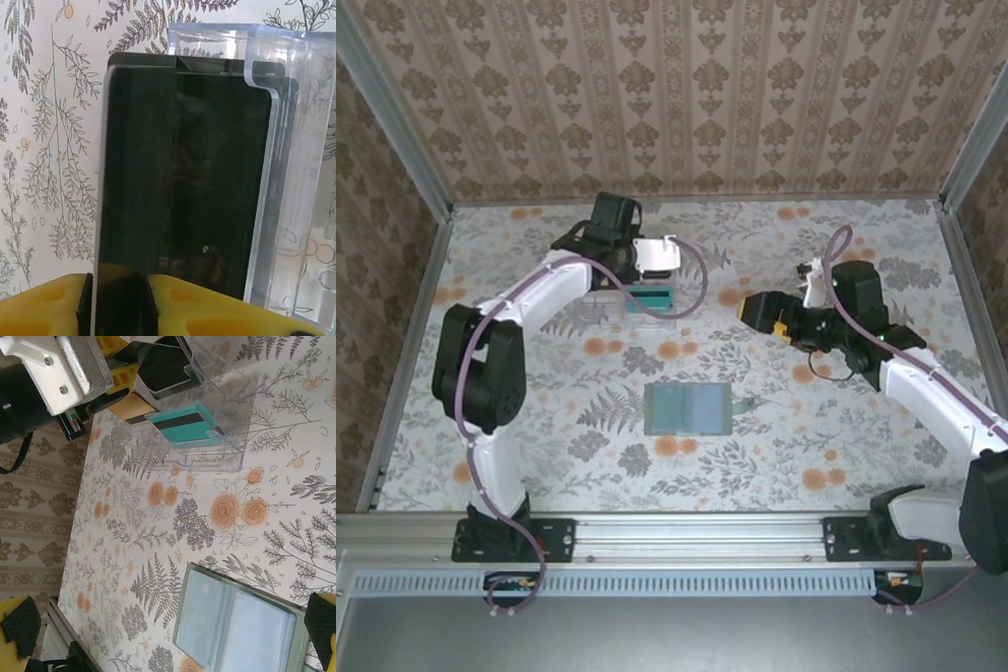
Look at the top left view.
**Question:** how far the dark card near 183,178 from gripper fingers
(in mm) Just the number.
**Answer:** 36

